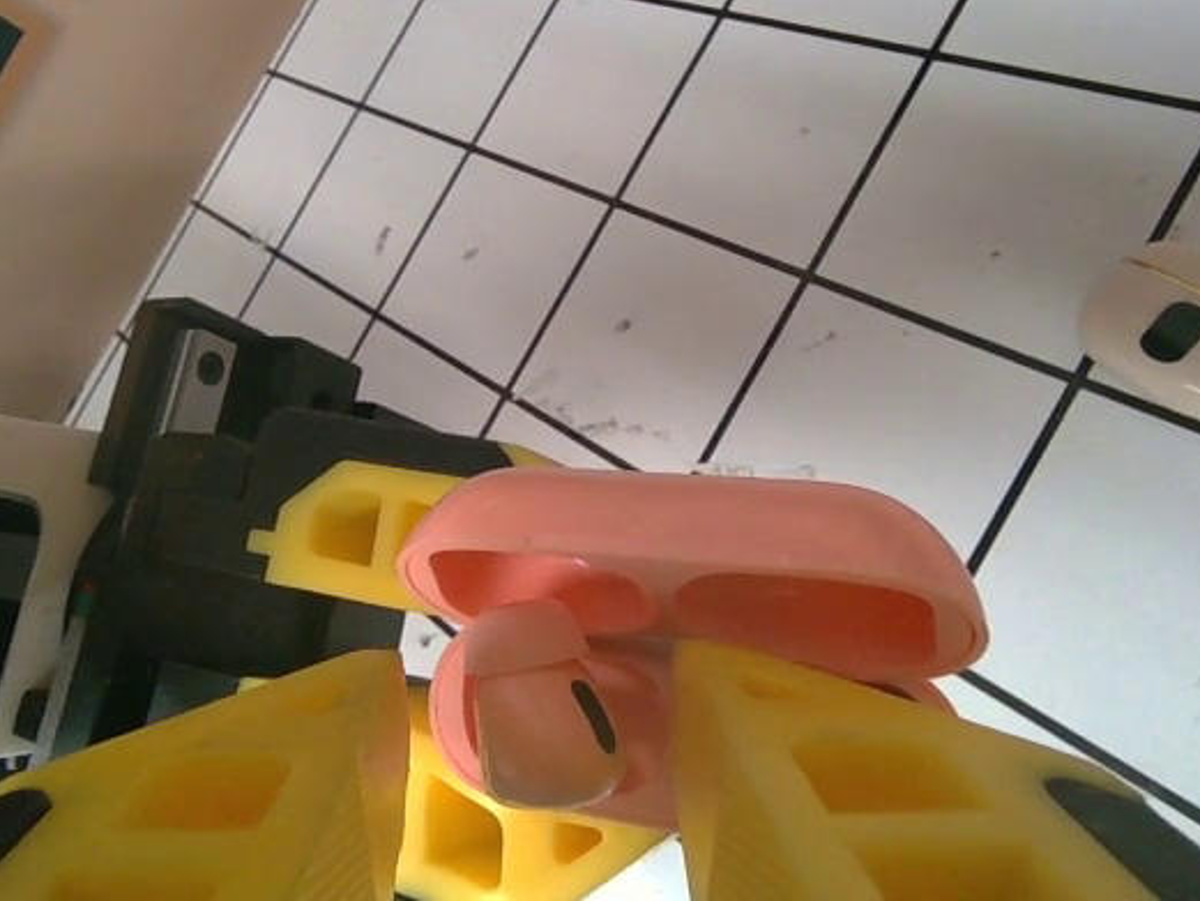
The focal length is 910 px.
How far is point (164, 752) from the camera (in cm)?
7.0
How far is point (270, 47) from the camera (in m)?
0.633
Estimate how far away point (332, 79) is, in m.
0.561
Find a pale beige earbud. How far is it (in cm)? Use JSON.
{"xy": [1173, 332], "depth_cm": 26.1}
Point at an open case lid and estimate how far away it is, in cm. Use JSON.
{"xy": [701, 581], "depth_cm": 10.1}
